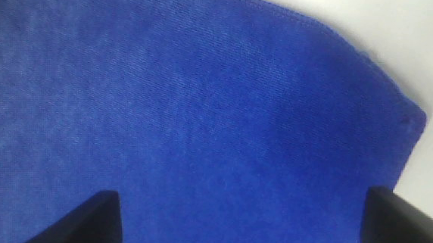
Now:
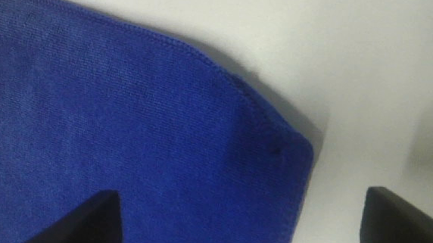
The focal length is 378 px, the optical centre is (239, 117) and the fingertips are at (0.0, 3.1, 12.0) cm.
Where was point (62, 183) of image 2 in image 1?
[163, 140]
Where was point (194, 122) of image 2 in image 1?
[307, 92]
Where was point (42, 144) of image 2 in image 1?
[148, 102]
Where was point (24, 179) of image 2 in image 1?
[122, 133]
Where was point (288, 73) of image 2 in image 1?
[405, 55]
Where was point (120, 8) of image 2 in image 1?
out of view
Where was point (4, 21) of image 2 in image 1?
out of view
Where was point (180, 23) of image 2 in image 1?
[308, 4]
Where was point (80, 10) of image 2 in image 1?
out of view
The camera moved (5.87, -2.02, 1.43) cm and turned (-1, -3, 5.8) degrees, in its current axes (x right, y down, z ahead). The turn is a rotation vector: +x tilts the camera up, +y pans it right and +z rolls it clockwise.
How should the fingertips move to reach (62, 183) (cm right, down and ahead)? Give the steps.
Same point in image 1: (163, 140)
Lens distortion: small
Corrected for the turn = (163, 140) rotated by (1, 3, -5.8) degrees = (186, 140)
Disparity in x = 186 - 62 = 124 px
Pixels from centre = 186 - 239 = -53 px
Depth = (focal length × move right - pixels from centre × move ahead) / disparity = (378 × 5.87 - (-53) × 1.43) / 124 = (2218.86 - (-75.79)) / 124 = 2294.65 / 124 = 18.5 cm
Right of the camera = (x - centre x) × depth / focal length = (62 - 239) × 18.5 / 378 = -8.7 cm
Down from the camera = (y - centre y) × depth / focal length = (183 - 117) × 18.5 / 378 = 3.2 cm
Offset = (right, down, depth) - fingertips = (-8.7, 3.2, 18.5) - (0.0, 3.1, 12.0) = (-8.7, 0.1, 6.5) cm
Between the fingers? no
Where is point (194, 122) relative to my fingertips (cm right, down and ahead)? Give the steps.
Same point in image 1: (307, 92)
Lens distortion: small
Corrected for the turn = (307, 92) rotated by (1, 3, -5.8) degrees = (324, 77)
Disparity in x = 324 - 194 = 130 px
Pixels from centre = 324 - 239 = 85 px
Depth = (focal length × move right - pixels from centre × move ahead) / disparity = (378 × 5.87 - 85 × 1.43) / 130 = (2218.86 - 121.55) / 130 = 2097.31 / 130 = 16.1 cm
Right of the camera = (x - centre x) × depth / focal length = (194 - 239) × 16.1 / 378 = -1.9 cm
Down from the camera = (y - centre y) × depth / focal length = (122 - 117) × 16.1 / 378 = 0.2 cm
Offset = (right, down, depth) - fingertips = (-1.9, 0.2, 16.1) - (0.0, 3.1, 12.0) = (-1.9, -2.9, 4.1) cm
Between the fingers? no
